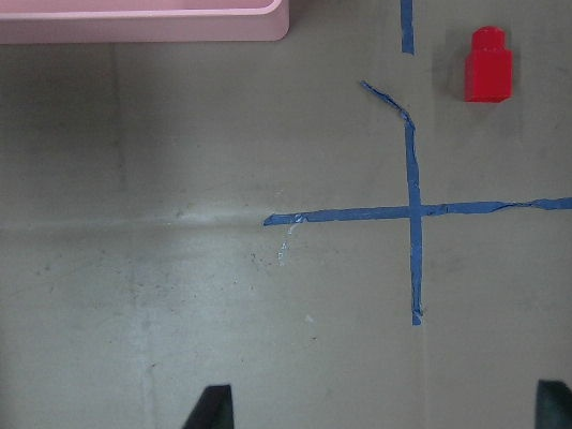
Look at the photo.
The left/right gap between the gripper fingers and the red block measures 10 centimetres right.
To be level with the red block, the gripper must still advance 25 centimetres.
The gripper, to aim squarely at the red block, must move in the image up.
